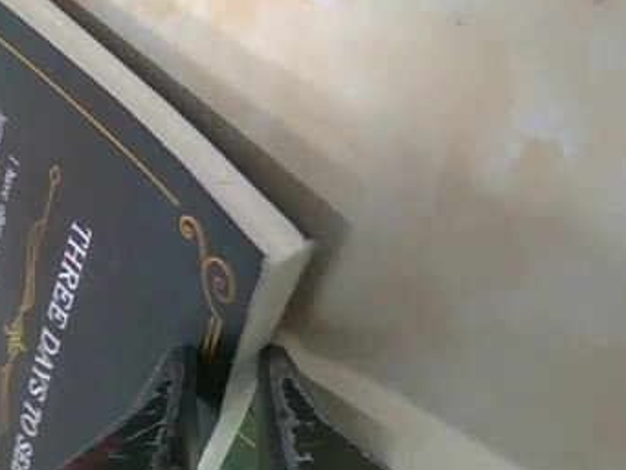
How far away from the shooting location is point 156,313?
150 millimetres

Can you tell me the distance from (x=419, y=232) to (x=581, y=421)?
0.124ft

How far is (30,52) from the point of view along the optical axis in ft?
0.509

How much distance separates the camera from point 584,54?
10.8 cm

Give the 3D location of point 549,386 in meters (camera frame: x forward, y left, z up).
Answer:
(0.124, -0.036, -0.023)

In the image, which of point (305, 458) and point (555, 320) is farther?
point (555, 320)

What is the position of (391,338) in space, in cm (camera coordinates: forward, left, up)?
(14.0, -1.3, -1.8)

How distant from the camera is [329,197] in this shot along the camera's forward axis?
140mm

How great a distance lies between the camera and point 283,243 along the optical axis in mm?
133

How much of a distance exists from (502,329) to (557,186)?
2.5cm

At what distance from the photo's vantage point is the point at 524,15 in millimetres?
111

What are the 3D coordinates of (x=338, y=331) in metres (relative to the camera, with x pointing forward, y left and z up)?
(0.147, -0.004, -0.018)

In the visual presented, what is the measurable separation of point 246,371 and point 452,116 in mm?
58

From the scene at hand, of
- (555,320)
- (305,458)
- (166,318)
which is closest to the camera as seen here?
(305,458)

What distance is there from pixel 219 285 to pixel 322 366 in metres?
0.029

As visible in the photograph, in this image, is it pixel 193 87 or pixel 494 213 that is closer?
pixel 494 213

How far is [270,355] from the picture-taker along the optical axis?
0.446 ft

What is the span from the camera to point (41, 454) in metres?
0.191

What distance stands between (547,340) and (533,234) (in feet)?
0.055

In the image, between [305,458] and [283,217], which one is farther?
[283,217]

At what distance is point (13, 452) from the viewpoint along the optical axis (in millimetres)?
200

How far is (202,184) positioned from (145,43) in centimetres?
4.1

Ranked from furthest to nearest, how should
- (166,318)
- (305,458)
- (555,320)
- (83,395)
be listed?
1. (83,395)
2. (166,318)
3. (555,320)
4. (305,458)
